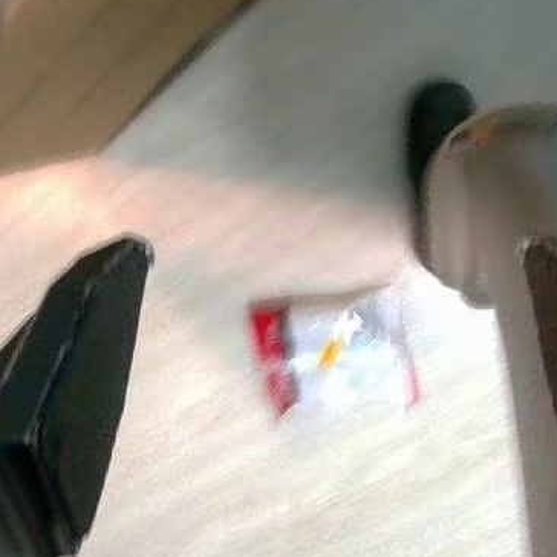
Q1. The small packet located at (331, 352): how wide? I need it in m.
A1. 0.152 m.

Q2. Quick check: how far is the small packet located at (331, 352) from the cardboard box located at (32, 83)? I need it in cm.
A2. 39.7 cm.

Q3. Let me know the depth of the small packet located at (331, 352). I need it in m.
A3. 0.630 m.

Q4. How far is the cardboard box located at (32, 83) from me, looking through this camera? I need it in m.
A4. 0.360 m.

